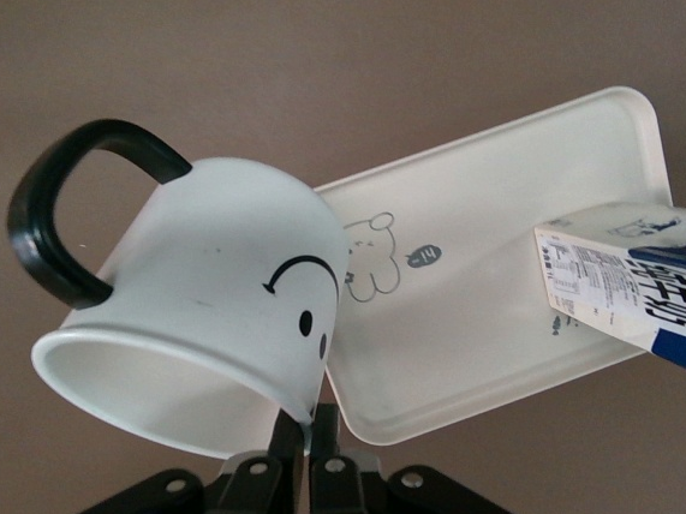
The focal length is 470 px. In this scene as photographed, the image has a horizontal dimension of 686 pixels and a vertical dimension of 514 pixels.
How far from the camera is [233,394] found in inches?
7.29

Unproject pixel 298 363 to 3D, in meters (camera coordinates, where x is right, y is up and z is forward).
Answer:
(-0.014, -0.033, 0.144)

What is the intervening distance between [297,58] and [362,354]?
0.766ft

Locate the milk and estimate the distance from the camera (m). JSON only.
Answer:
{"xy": [636, 292], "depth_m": 0.291}

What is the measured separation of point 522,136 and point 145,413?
1.056 feet

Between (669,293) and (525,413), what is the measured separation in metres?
0.184

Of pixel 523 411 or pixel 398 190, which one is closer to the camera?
pixel 398 190

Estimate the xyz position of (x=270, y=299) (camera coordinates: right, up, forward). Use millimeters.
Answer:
(-22, -13, 142)

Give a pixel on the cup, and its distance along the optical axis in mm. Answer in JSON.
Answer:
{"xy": [209, 322], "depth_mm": 128}

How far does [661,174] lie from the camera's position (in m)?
0.371

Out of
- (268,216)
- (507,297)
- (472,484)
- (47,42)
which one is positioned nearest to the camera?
(268,216)

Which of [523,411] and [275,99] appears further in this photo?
[523,411]

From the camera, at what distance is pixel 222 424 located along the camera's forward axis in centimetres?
18.3

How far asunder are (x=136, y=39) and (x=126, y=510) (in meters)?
0.323

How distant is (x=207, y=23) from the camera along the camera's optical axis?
32.7 cm

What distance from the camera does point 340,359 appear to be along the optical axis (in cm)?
37.7

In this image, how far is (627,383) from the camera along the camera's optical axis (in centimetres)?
41.0

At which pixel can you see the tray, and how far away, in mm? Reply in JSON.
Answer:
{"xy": [491, 286], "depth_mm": 381}

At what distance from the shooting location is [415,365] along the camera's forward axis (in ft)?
1.265

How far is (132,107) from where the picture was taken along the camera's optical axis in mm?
332
